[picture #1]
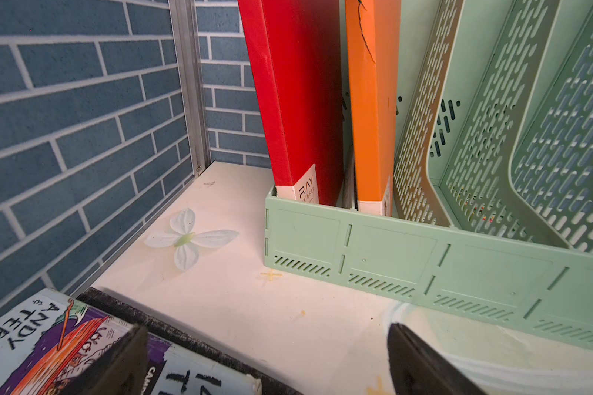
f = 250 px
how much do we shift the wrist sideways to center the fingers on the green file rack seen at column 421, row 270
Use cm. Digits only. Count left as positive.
-14.0
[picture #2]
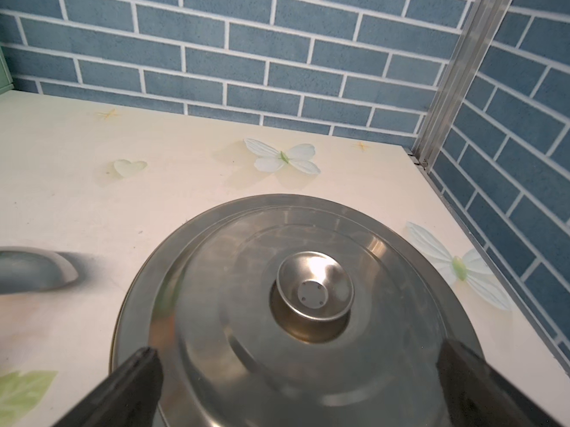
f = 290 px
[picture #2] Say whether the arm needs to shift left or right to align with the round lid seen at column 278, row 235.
left
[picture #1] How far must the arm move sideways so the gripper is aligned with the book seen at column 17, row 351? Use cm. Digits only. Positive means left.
17.0
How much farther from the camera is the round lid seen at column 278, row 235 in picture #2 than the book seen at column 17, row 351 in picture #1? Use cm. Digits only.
9.7
